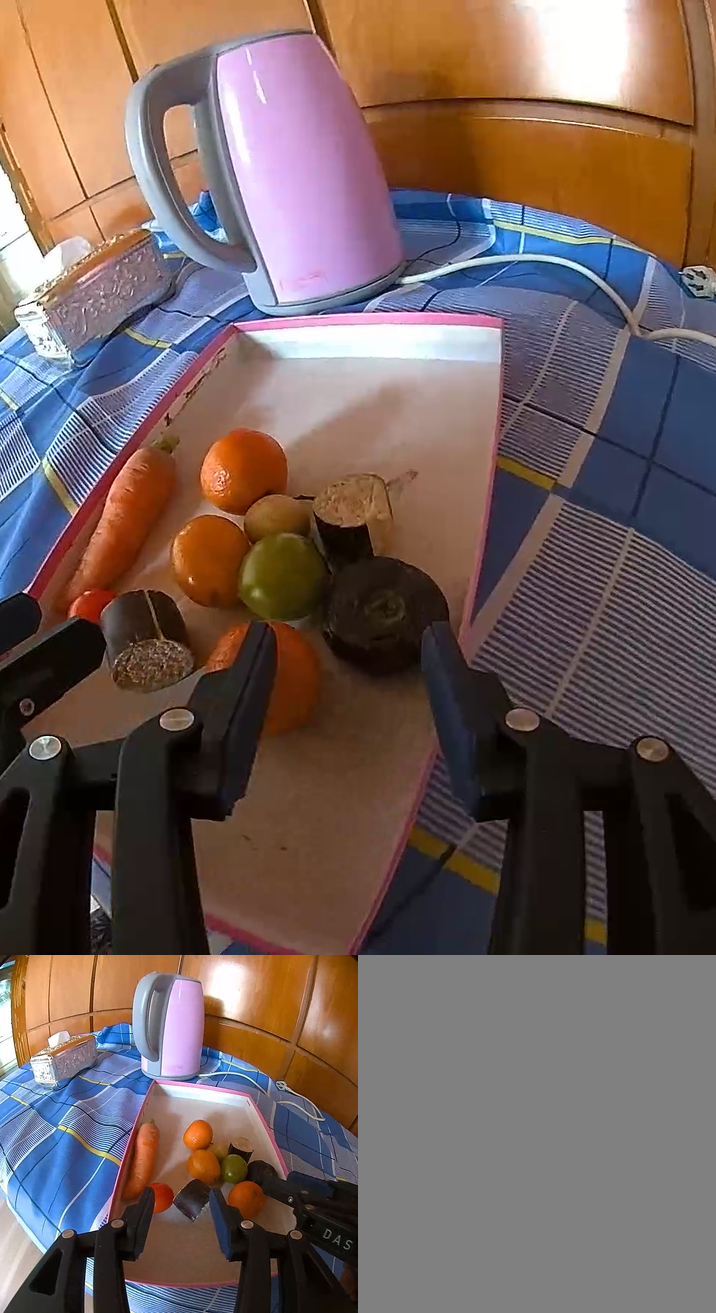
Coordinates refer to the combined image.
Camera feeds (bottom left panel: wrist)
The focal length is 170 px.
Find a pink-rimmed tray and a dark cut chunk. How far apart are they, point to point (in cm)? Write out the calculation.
Pink-rimmed tray: at (138, 1120), depth ≈ 21.1 cm
Dark cut chunk: at (192, 1199), depth ≈ 13.8 cm
Gap across the image ≈ 10.1 cm
Depth gap = 21.1 - 13.8 = 7.3 cm
Straight-line distance = sqrt(gap across the image^2 + depth gap^2) = sqrt(10.1^2 + 7.3^2) = 12.5 cm
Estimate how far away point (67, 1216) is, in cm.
13.4
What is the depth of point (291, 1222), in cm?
14.5
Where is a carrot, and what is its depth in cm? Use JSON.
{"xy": [143, 1160], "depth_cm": 17.0}
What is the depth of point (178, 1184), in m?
0.18
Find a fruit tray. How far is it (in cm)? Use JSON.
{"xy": [204, 1098], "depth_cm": 30.1}
